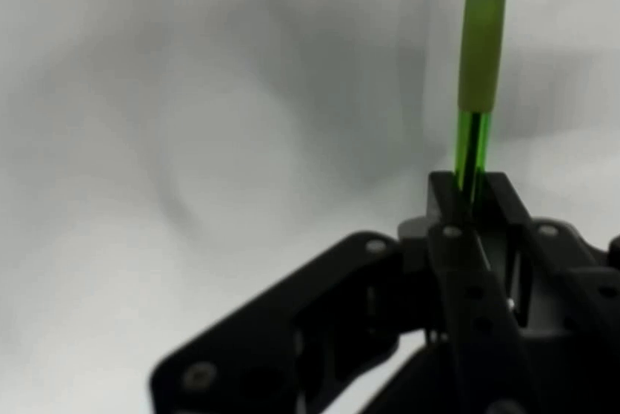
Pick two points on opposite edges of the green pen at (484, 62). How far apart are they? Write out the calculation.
Physical span ≈ 1.0 cm
Edge pixels: (460, 61), (498, 64)
Span in the image = √((498 − 460)² + (64 − 61)²) = 38 px
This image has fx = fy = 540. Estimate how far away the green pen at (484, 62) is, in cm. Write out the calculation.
Distance = focal length × physical span ÷ span in the image = 540 × 1.0 ÷ 38 = 14.2 cm
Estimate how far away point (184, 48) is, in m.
0.217
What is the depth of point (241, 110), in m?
0.225
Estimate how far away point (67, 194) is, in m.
0.244
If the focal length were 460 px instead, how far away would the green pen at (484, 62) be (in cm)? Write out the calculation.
Distance = focal length × physical span ÷ span in the image = 460 × 1.0 ÷ 38 = 12.1 cm
